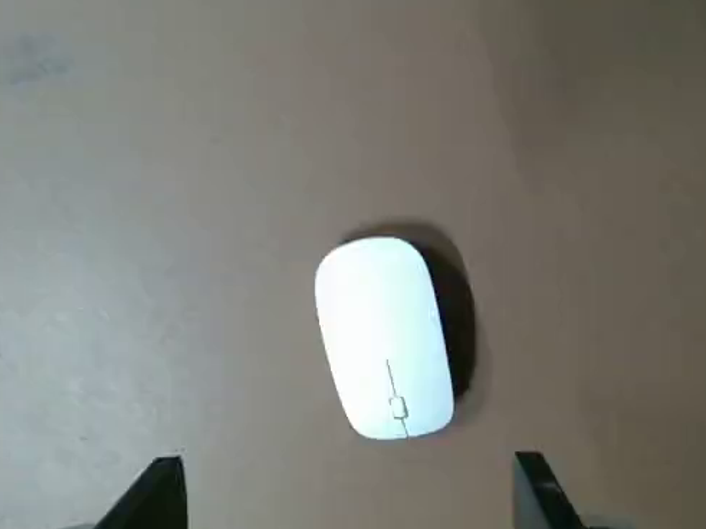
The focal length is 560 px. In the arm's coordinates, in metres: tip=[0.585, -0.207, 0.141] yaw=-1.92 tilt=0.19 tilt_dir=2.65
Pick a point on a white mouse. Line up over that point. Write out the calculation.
White mouse: pixel (374, 286)
Where the gripper would land: (373, 307)
Gap right in the image ≈ 0.000 m
Gap up in the image ≈ 0.011 m
Image right, in the arm's axes = (cos(yaw), sin(yaw)) = (cos(-1.92), sin(-1.92)) = (-0.342, -0.940)
Image up, in the arm's axes = (-sin(yaw), cos(yaw)) = (0.940, -0.342)
Move = gap right * image right + gap up * image up = 0.000 * (-0.342, -0.940) + 0.011 * (0.940, -0.342) = (0.010, -0.004) m
Target = tip + move = (0.585, -0.207) + (0.010, -0.004) = (0.595, -0.211) m
Length of the move = sqrt(0.010^2 + (-0.004)^2) = 0.011 m
Lined up already (within 0.02 m)? 0.011 < 0.02, so yes
